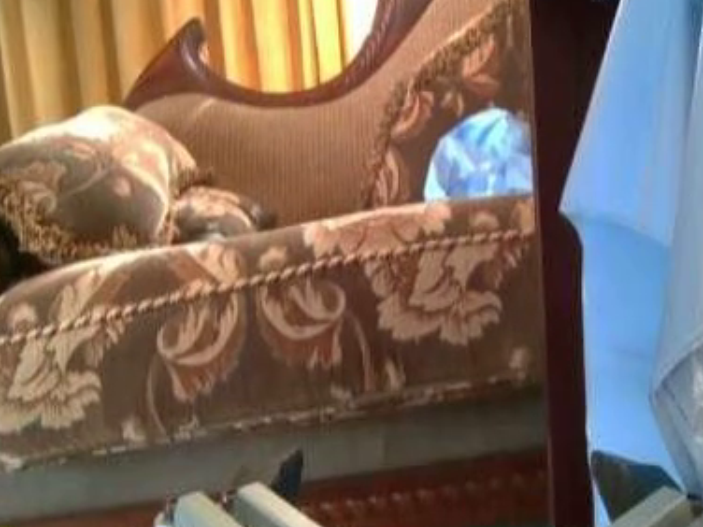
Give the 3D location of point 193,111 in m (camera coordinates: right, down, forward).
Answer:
(-0.463, -0.339, 1.856)

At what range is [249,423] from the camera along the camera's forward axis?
93.1 cm

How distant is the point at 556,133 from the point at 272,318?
494 mm

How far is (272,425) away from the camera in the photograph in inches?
36.59

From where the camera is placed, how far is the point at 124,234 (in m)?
1.158

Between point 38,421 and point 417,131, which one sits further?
point 417,131

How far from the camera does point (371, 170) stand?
5.094 feet

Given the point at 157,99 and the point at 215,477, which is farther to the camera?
the point at 157,99

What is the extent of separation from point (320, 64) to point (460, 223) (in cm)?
161.3

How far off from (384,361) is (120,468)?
0.455m

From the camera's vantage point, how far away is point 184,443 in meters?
0.994

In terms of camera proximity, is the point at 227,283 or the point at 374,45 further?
the point at 374,45

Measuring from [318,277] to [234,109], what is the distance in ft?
3.420

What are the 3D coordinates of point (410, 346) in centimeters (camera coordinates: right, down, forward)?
(8.9, 9.2, 89.4)

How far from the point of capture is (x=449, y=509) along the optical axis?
3.231ft

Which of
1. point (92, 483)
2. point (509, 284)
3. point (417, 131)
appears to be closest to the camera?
point (509, 284)

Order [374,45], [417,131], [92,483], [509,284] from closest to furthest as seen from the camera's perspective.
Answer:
1. [509,284]
2. [92,483]
3. [417,131]
4. [374,45]

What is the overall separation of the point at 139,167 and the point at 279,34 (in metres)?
1.308

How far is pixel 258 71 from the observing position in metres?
2.486

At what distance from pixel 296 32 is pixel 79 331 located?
168.3 centimetres

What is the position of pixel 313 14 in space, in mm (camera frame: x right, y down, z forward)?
(-144, -734, 2408)

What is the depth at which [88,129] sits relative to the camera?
128.4 cm

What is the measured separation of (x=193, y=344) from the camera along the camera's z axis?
36.48 inches
